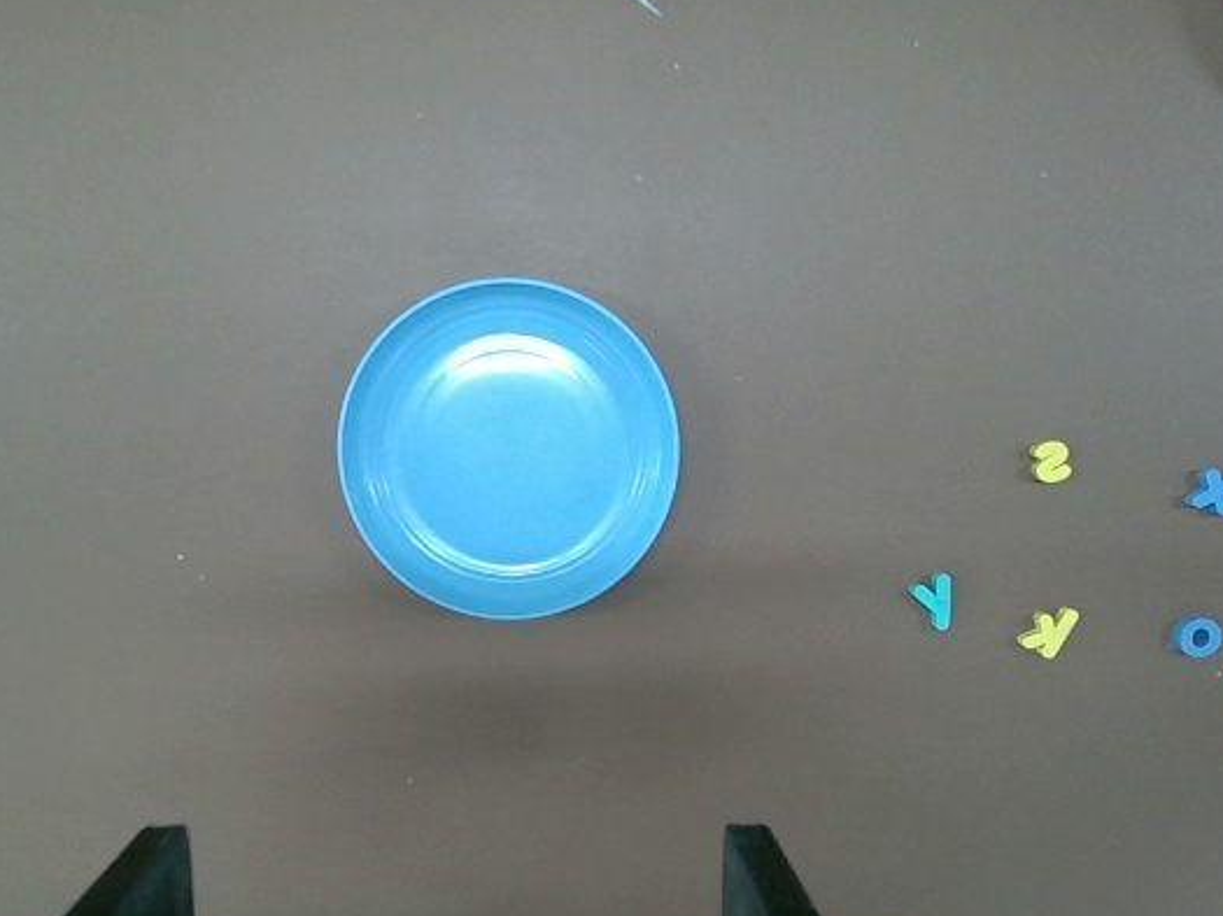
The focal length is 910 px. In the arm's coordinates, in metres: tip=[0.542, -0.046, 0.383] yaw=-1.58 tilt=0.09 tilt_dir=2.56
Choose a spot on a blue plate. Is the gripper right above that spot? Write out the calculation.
Blue plate: at (506, 423)
Spot straight below the gripper: (532, 502)
Offset right in the picture ~ -0.014 m
Offset up in the picture ~ 0.048 m
Picture right, in the arm's axes = (cos(yaw), sin(yaw)) = (cos(-1.58), sin(-1.58)) = (-0.009, -1.000)
Picture up, in the arm's axes = (-sin(yaw), cos(yaw)) = (1.000, -0.009)
Move = offset right * picture right + offset up * picture up = -0.014 * (-0.009, -1.000) + 0.048 * (1.000, -0.009) = (0.048, 0.014) m
New position = tip + move = (0.542, -0.046) + (0.048, 0.014) = (0.590, -0.032) m
Length of the move = sqrt(0.048**2 + 0.014**2) = 0.050 m
Lined up (within 0.02 m)? 0.050 >= 0.02, so no
